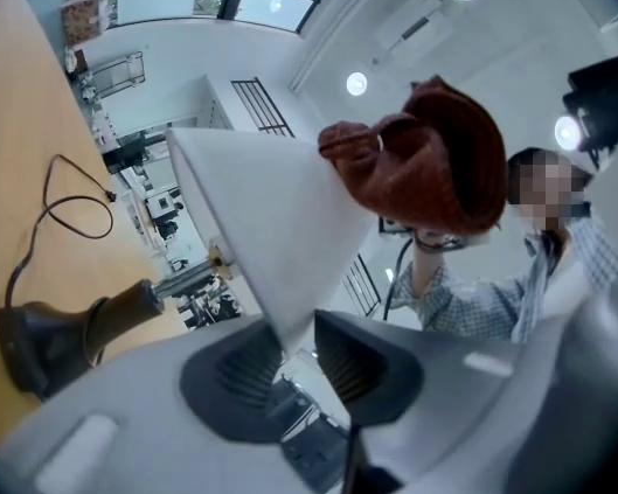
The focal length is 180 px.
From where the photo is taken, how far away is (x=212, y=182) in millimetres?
79

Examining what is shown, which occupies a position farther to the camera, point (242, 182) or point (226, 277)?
point (226, 277)

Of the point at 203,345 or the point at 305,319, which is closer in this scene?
the point at 203,345

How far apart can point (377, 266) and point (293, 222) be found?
4.603 metres

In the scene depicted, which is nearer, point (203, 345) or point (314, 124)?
point (203, 345)

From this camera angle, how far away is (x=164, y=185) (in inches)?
161.39

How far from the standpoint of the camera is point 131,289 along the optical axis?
0.098 m

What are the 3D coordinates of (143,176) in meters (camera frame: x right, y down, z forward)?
(-4.527, -1.828, 3.352)

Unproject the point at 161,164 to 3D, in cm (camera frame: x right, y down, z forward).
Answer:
(-397.1, -218.3, 347.2)

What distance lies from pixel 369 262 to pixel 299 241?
4.361 meters

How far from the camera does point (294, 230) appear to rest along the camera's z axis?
106mm

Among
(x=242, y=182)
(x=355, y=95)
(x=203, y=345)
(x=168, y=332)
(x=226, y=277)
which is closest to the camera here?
(x=203, y=345)

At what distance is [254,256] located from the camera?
0.089 meters

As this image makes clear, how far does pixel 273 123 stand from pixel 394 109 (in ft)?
8.398

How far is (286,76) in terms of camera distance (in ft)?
10.177

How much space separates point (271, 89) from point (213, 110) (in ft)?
4.749

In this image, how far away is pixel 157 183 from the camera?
3910mm

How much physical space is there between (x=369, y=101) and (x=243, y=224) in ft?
14.815

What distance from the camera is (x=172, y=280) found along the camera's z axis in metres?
0.117

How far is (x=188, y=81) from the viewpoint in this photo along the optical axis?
195.4cm

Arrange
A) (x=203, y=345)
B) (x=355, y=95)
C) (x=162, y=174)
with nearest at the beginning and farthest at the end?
(x=203, y=345)
(x=355, y=95)
(x=162, y=174)

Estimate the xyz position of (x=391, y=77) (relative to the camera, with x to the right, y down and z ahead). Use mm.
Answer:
(1810, -3369, 2485)

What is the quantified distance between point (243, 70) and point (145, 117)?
225.7 cm
